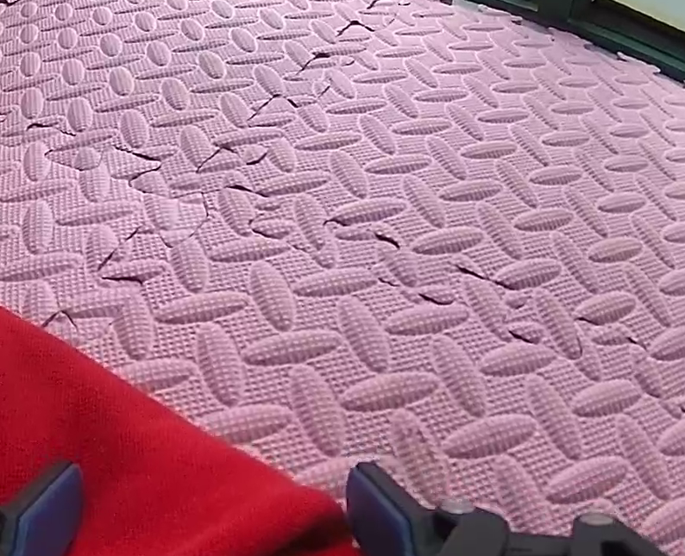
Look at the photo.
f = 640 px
Q1. Now find how far the spot at x=276, y=119 is from the spot at x=630, y=512.
[a] 532 millimetres [b] 247 millimetres
A1. [b]

Q2. Depth order question: does the spot at x=630, y=512 come after the spot at x=177, y=92 going away from the camera?
[a] Yes [b] No
A2. [b]

Q3. Depth order question: does the spot at x=322, y=477 come after the spot at x=28, y=240 going away from the camera?
[a] No [b] Yes
A3. [a]

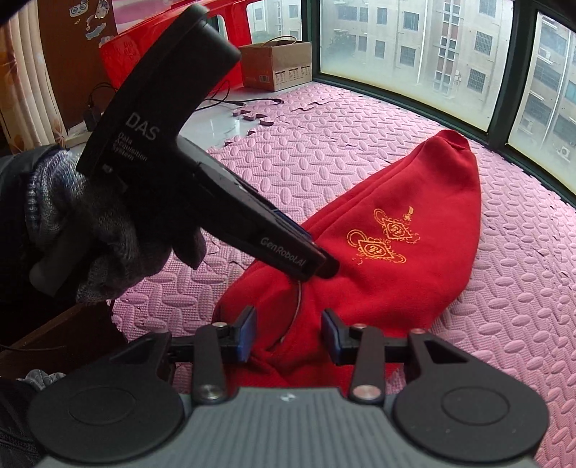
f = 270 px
Q4. Now find how far the spot at x=349, y=180 is from the spot at x=407, y=247.
[a] 265 millimetres [b] 149 millimetres
A4. [b]

Q5. Depth order question: does the spot at x=102, y=172 come after the spot at x=270, y=277 going away from the camera?
[a] Yes [b] No
A5. [b]

Q6. Depth order question: does the spot at x=288, y=49 come after the spot at x=174, y=143 going away from the camera?
[a] Yes [b] No
A6. [a]

